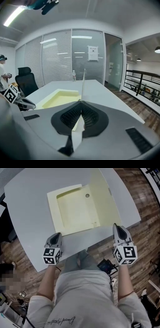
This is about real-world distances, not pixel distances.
**Question:** I'm wondering how far the spot at (x=121, y=91) is from the spot at (x=85, y=68). A rough figure will do.
**Answer:** Around 1.9 meters, point to point.

**Question:** For the spot at (x=121, y=91) and the spot at (x=108, y=75), whose distance to the camera is larger?
**Answer:** The spot at (x=108, y=75) is deeper.

**Question:** what depth is the spot at (x=52, y=93) at
A rough figure will do.
**Answer:** It's about 0.4 meters away.

